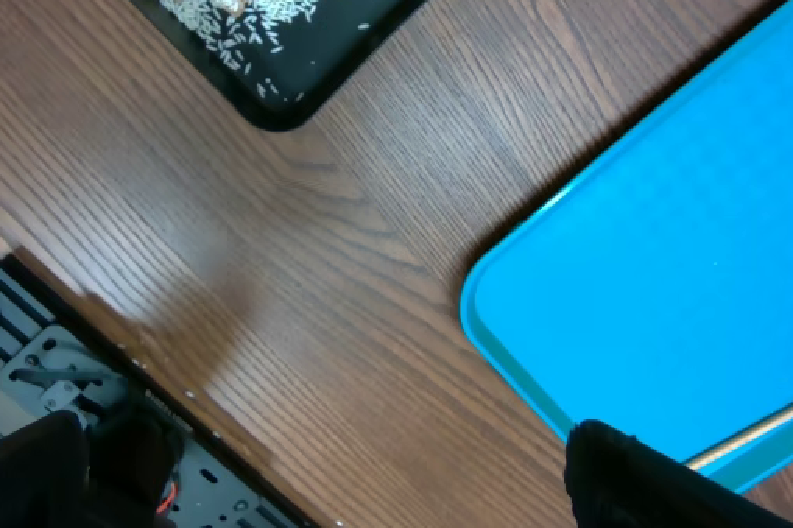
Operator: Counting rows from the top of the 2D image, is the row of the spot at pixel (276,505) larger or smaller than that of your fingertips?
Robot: The row number is larger for the spot at pixel (276,505).
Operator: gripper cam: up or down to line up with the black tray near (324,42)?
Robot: Up.
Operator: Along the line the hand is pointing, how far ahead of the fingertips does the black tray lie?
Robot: The black tray is 0.252 meters ahead.
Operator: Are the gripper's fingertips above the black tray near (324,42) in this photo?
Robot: No.
